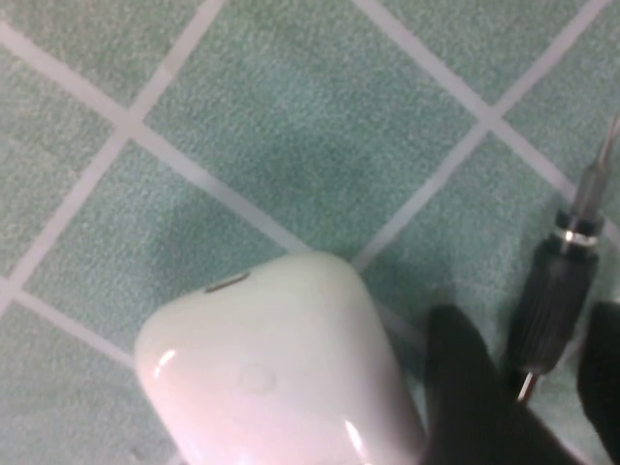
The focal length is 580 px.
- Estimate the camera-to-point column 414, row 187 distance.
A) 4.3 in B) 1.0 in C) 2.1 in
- A
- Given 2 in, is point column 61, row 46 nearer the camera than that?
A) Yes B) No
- B
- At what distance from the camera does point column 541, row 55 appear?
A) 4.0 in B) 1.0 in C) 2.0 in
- A
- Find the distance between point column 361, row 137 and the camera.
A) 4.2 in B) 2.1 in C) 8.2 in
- A
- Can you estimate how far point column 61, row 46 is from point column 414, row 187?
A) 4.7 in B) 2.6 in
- B
